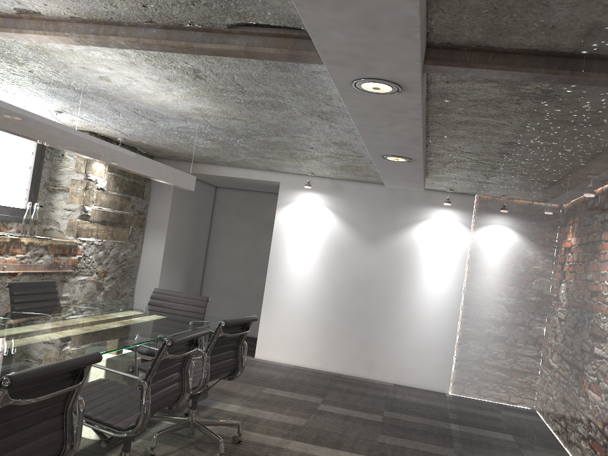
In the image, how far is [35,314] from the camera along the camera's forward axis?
3411 mm

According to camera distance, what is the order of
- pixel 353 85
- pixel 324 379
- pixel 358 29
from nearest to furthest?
pixel 358 29
pixel 353 85
pixel 324 379

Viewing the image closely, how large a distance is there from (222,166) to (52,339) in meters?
4.27

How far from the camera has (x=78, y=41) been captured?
2.56m

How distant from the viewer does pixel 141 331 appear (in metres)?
3.34

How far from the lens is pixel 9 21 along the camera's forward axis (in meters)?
2.63

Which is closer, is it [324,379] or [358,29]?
[358,29]

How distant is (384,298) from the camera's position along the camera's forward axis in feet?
21.0

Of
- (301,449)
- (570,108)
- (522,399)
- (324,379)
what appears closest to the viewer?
(570,108)

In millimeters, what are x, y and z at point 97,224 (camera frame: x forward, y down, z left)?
(6013, -33, 2118)

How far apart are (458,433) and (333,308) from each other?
2.29 m

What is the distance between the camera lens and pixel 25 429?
1.91 metres

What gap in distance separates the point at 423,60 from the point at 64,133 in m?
1.77

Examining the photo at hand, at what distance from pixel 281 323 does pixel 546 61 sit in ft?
16.1

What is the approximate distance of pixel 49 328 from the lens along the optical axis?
10.1 ft

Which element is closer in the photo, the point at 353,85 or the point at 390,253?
the point at 353,85

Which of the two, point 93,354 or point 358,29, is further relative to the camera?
point 93,354

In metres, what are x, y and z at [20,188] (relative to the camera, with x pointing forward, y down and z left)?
(5.42, -0.36, 2.61)

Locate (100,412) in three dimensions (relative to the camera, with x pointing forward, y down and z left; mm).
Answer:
(2661, 837, 925)

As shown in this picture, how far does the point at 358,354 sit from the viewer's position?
252 inches

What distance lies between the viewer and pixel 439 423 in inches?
195

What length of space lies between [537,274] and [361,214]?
14.1 feet

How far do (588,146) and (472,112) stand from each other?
1.42 meters
